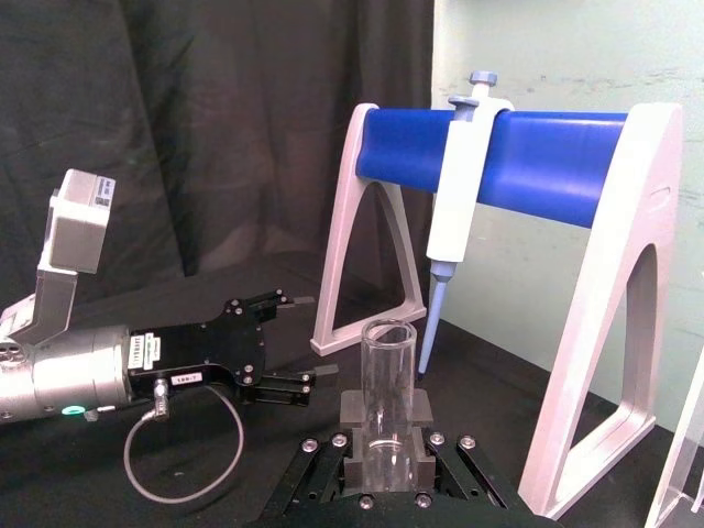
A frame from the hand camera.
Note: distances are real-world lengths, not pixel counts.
Going straight from the spot at pixel x=268, y=186 to the spot at pixel x=688, y=195 covers 641 mm.
The Euclidean distance from the spot at pixel x=79, y=92 to the spot at pixel x=100, y=88 measures 27 mm.
The spot at pixel x=496, y=147 sits 319 mm from the camera.
In this image, the depth of the spot at pixel x=79, y=92 is roughly 576 mm.
Along the camera's viewing axis, the spot at pixel x=688, y=195 is 570 mm out.
The estimated depth of the spot at pixel x=198, y=123 from the camera is 690 mm.
Between the spot at pixel x=100, y=88 and the spot at pixel x=268, y=186, the nearer to the camera turns out to be the spot at pixel x=100, y=88.
The camera sees the spot at pixel x=678, y=361 at a depth of 635 mm.
